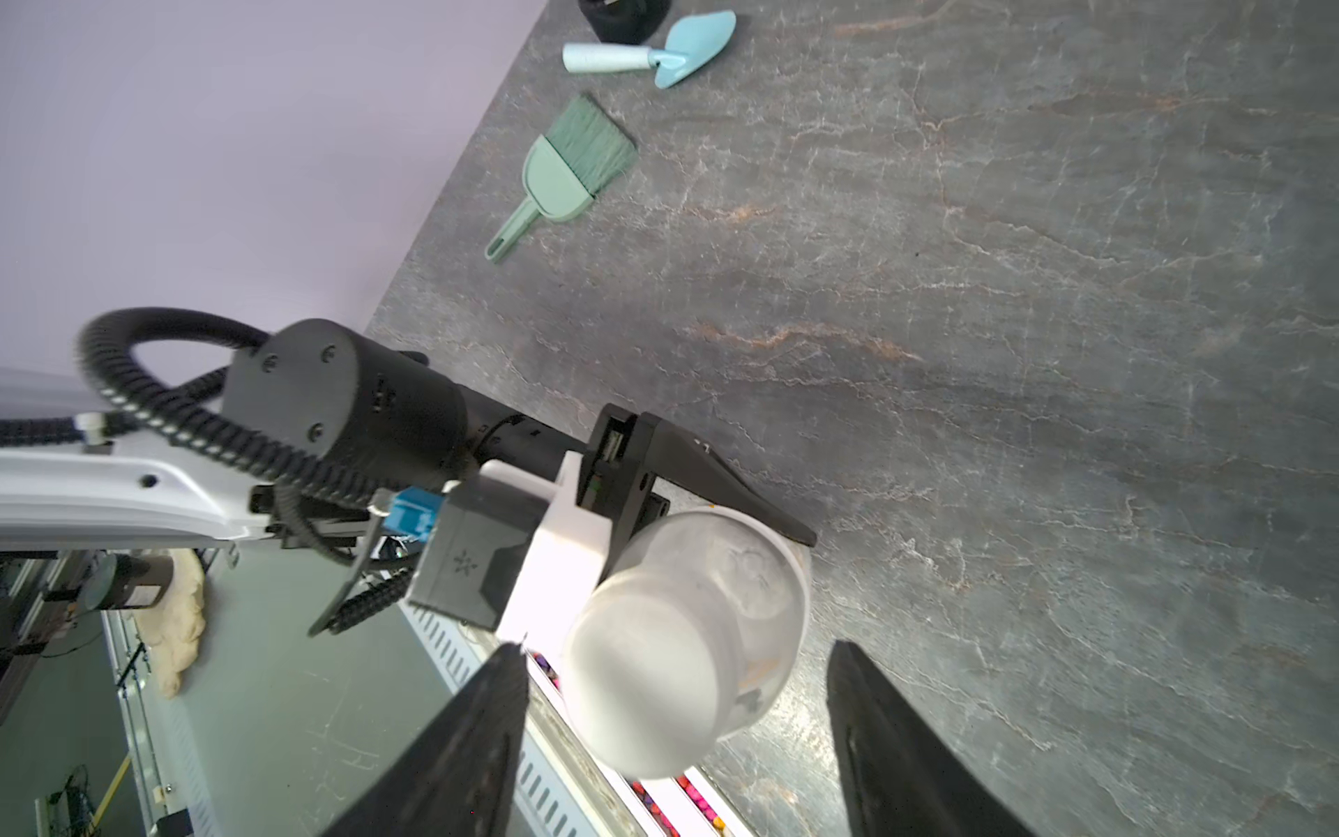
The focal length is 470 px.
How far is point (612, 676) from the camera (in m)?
0.11
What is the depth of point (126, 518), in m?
0.21
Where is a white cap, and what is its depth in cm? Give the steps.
Location: (653, 655)
Edge pixels: (566, 651), (735, 696)
Span in the image = √((735 - 566)² + (696 - 651)²) = 175 px
Actual span ≈ 4.0 cm
Distance from the camera = focal length · actual span / span in the image = 470 · 4.0 / 175 = 10.7 cm
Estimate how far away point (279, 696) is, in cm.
52.0
